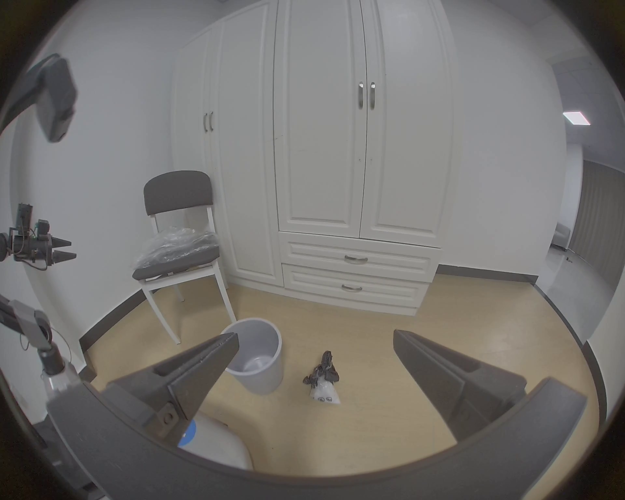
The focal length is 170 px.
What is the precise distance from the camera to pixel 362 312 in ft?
3.033

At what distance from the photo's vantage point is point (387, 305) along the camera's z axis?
2.863 ft

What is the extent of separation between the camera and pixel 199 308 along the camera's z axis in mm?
908

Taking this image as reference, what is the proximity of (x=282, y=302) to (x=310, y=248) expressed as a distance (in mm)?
412

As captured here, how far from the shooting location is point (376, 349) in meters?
0.701

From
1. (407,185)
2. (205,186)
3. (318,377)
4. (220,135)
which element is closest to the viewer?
(318,377)

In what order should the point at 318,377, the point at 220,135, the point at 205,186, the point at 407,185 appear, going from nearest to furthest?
the point at 318,377 → the point at 407,185 → the point at 220,135 → the point at 205,186

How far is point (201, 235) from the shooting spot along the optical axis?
699 mm

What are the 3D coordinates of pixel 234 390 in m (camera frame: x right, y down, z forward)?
(-0.308, 0.556, 0.515)

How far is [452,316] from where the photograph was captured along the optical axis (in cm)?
81.5

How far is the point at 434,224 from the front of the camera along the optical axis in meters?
0.626

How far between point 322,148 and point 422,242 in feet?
1.934

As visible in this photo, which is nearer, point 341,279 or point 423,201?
point 423,201

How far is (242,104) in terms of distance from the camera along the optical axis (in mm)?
608

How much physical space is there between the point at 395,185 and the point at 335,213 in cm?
28.4

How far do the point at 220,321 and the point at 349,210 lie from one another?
35.42 inches

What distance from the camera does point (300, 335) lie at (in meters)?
0.790

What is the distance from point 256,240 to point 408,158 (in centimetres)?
82.9

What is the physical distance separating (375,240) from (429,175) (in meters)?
0.357

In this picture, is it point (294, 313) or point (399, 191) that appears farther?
point (294, 313)

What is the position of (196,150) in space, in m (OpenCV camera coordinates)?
(-0.670, -0.580, 0.772)

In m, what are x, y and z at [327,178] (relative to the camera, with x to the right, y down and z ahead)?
(0.065, -0.303, 0.679)
